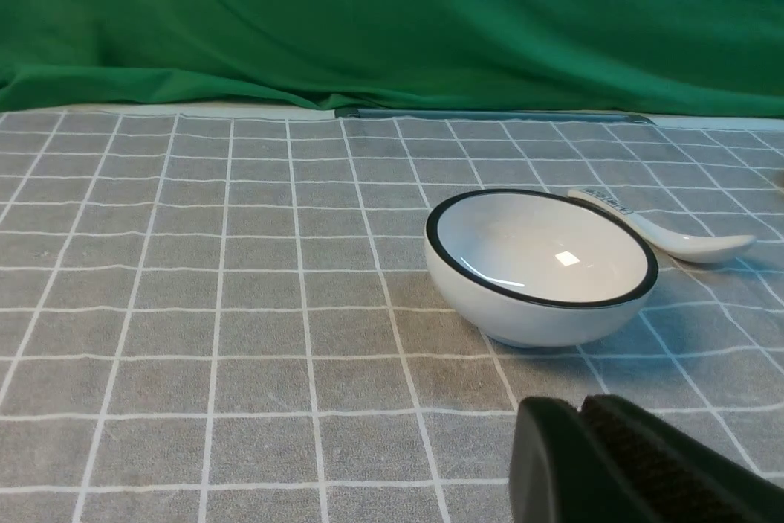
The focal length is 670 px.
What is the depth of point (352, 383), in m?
0.329
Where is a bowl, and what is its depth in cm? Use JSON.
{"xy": [544, 270], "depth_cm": 38.0}
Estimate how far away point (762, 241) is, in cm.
46.3
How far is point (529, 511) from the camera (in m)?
0.107
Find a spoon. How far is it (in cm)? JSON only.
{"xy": [703, 250], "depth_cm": 41.8}
